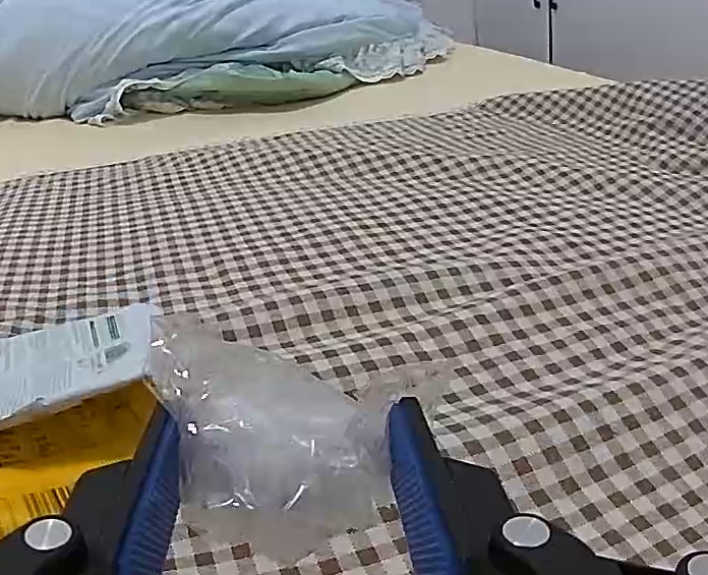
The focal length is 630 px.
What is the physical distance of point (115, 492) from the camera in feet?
0.284

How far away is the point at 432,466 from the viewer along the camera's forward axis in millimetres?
99

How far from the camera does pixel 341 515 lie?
0.397 ft

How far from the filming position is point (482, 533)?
83mm

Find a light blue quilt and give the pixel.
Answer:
(111, 19)

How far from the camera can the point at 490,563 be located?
78 millimetres
